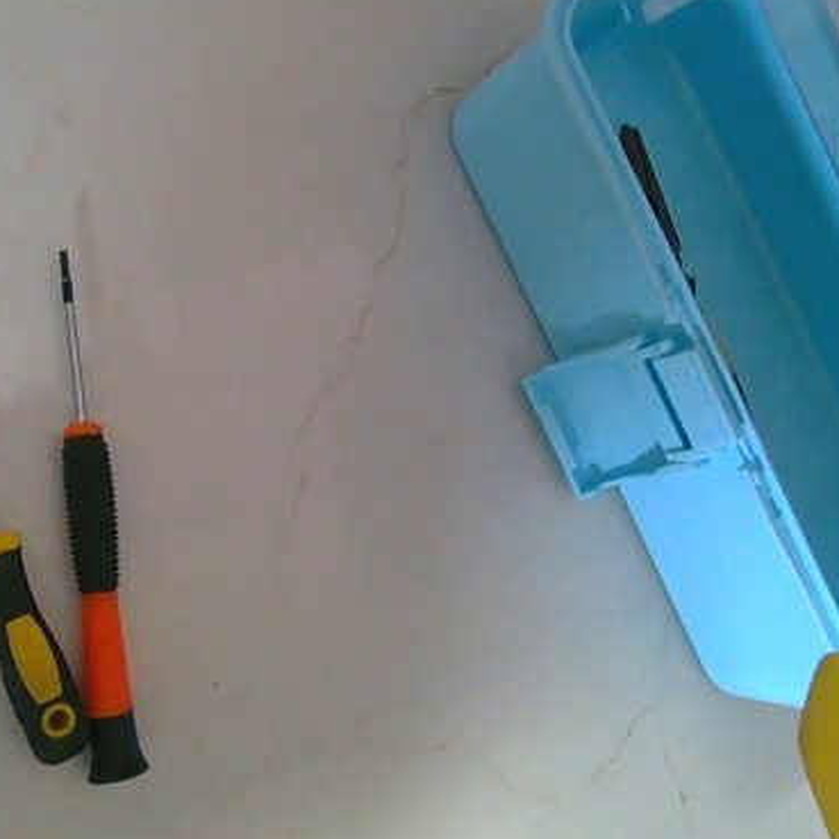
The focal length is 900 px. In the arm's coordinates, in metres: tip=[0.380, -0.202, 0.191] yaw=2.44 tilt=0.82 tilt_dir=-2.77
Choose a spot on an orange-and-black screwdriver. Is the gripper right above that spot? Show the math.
Orange-and-black screwdriver: at (87, 451)
Where the gripper would land: (63, 643)
Gap right in the image: about 0.001 m
Gap up in the image: about 0.051 m
Image right, in the arm's axes = (cos(yaw), sin(yaw)) = (cos(2.44), sin(2.44)) = (-0.764, 0.645)
Image up, in the arm's axes = (-sin(yaw), cos(yaw)) = (-0.645, -0.764)
Move = gap right * image right + gap up * image up = 0.001 * (-0.764, 0.645) + 0.051 * (-0.645, -0.764) = (-0.034, -0.038) m
Goal = tip + move = (0.380, -0.202) + (-0.034, -0.038) = (0.346, -0.240) m
Distance to move = sqrt((-0.034)^2 + (-0.038)^2) = 0.051 m
Lined up (within 0.02 m)? 0.051 >= 0.02, so no
